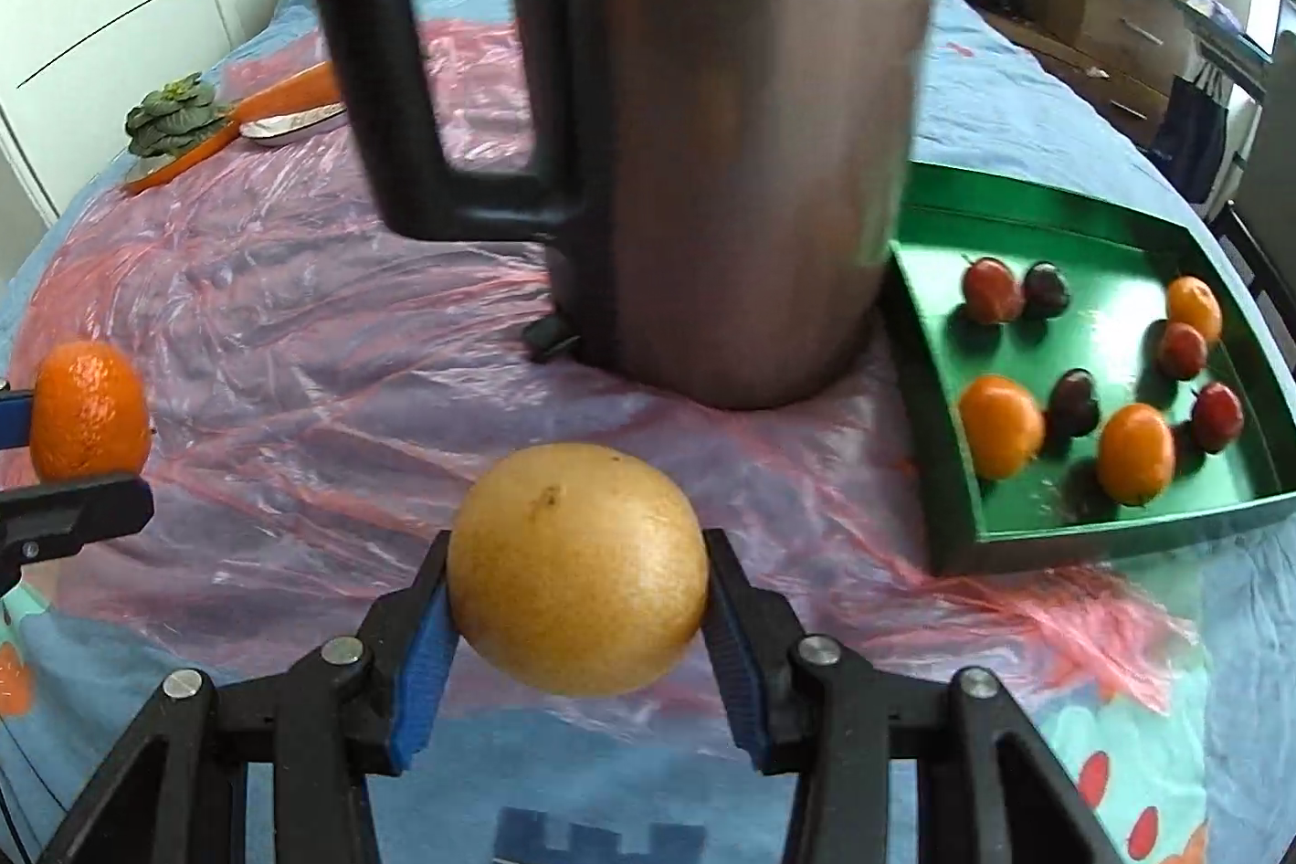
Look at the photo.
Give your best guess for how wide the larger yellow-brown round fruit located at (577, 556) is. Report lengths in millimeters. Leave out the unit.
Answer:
47
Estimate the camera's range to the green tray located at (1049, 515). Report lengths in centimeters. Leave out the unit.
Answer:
15.8
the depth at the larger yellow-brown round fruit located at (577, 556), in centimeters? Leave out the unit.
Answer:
8.7
